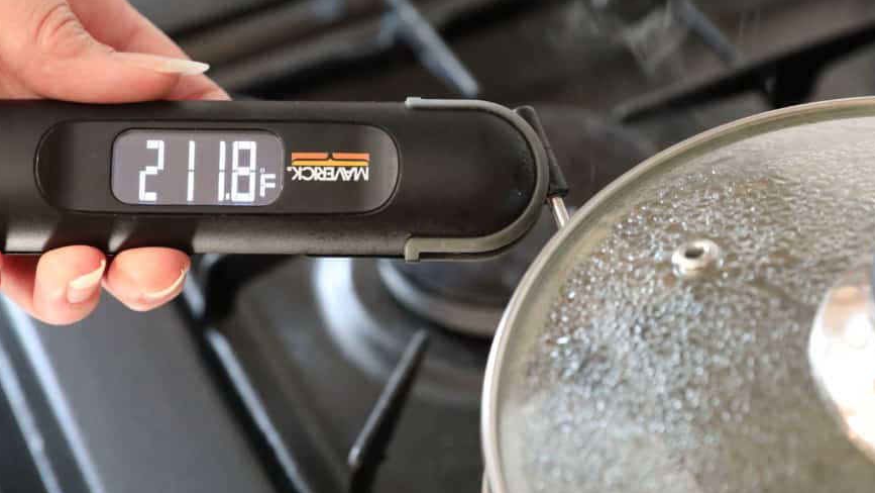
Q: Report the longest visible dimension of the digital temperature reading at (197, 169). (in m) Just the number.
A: 0.04
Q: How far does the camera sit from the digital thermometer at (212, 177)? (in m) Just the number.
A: 0.44
